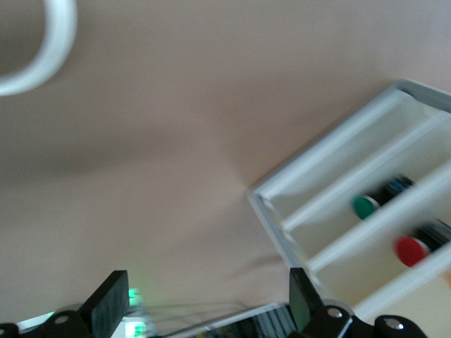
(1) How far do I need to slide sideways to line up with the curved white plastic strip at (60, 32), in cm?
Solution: 13.2 to the left
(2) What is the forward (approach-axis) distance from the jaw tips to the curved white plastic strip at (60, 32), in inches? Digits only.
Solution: 3.2
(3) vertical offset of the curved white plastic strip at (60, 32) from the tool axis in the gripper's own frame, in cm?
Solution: 17.5 up
